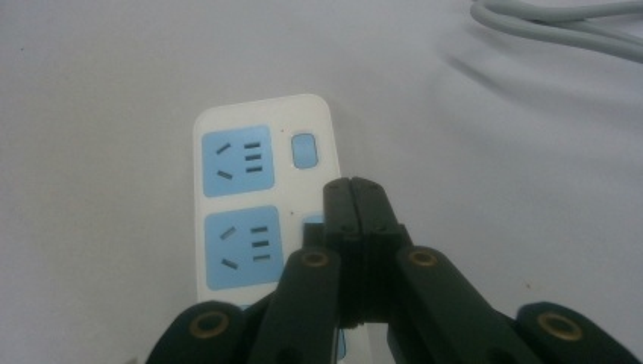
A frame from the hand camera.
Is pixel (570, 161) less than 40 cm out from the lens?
Yes
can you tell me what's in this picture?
a black gripper is over a white power strip with light blue sockets on a pale surface, with a looped grey cable in the top right corner.
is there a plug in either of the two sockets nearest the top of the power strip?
no, both are empty.
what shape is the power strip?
it's a long rectangle with rounded corners.
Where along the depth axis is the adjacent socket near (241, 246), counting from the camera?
14.6 cm
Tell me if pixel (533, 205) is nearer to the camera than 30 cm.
Yes
